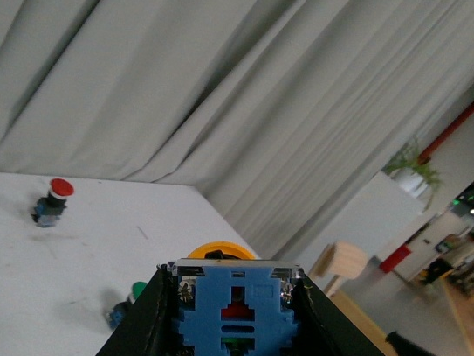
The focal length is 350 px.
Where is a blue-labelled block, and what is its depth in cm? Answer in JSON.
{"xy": [238, 347], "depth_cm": 8.4}
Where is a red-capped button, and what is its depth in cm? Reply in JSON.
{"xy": [64, 188], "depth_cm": 53.6}
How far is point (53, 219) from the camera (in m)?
0.552
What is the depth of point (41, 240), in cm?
52.7
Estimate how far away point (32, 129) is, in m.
0.539
